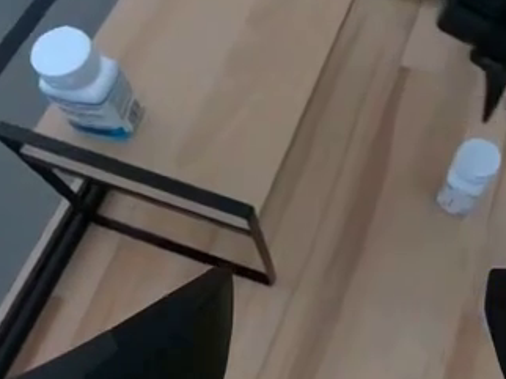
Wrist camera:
### If the arm reached for the image centre instead of the white bottle at column 84, row 82, which way would it be off from the white bottle at column 84, row 82, left or right?
Right

### To push the cap at column 65, row 55 off the farther of the photo's left and right edges, which side of it do I poke, right or left?
Left

